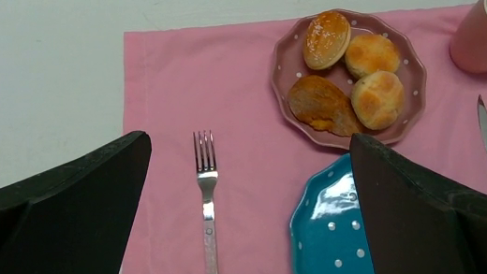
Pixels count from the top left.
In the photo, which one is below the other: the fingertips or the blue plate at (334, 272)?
the blue plate at (334, 272)
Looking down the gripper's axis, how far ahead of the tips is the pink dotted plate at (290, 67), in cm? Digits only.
25.1
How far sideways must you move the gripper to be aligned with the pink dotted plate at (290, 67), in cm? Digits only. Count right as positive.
+4.1
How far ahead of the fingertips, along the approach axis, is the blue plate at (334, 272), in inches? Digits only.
0.8
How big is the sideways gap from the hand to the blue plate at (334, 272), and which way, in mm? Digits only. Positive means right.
+82
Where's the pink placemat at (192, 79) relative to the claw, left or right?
left
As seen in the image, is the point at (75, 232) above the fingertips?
no
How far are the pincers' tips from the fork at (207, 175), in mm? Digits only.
289
